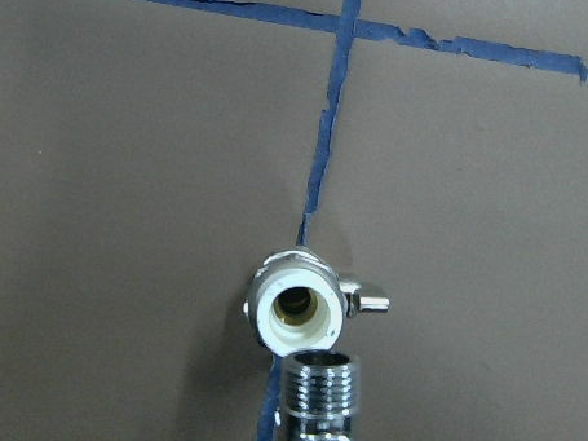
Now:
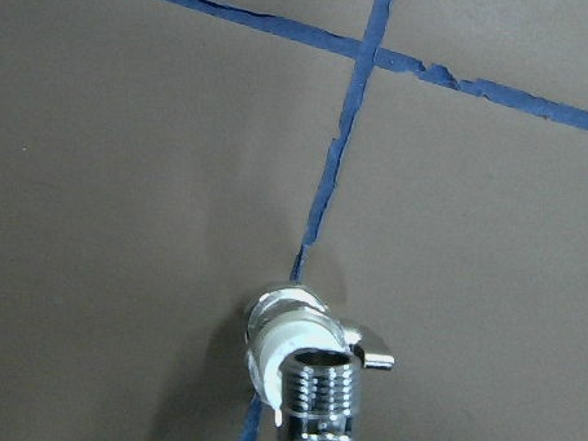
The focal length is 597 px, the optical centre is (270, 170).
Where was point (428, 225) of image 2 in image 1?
[424, 183]
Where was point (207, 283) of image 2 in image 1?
[218, 260]
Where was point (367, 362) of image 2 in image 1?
[363, 306]
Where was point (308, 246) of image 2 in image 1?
[309, 214]
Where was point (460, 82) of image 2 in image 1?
[439, 42]
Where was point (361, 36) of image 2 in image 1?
[338, 11]
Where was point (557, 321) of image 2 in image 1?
[566, 265]
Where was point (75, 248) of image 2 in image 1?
[94, 239]
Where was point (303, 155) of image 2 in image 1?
[295, 129]
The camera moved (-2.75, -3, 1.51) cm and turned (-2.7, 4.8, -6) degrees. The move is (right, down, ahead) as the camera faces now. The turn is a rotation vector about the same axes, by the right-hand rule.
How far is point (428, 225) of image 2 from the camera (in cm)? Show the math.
In image 1: (424, 183)
Lens distortion: small
Without the rotation = (424, 183) rotated by (2.7, -4.8, 6) degrees = (371, 168)
Disparity in x = 371 - 428 = -57 px
Pixels from centre = 371 - 270 = 101 px
Depth = (focal length * move right - pixels from centre * move ahead) / disparity = (597 * (-2.75) - 101 * 1.51) / (-57) = (-1641.75 - 152.51) / (-57) = -1794.26 / (-57) = 31.5 cm
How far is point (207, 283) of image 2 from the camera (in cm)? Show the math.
In image 1: (218, 260)
Lens distortion: small
Without the rotation = (218, 260) rotated by (2.7, -4.8, 6) degrees = (160, 224)
Disparity in y = 224 - 283 = -59 px
Pixels from centre = 224 - 170 = 54 px
Depth = (focal length * move down - pixels from centre * move ahead) / disparity = (597 * (-3) - 54 * 1.51) / (-59) = (-1791 - 81.54) / (-59) = -1872.54 / (-59) = 31.7 cm
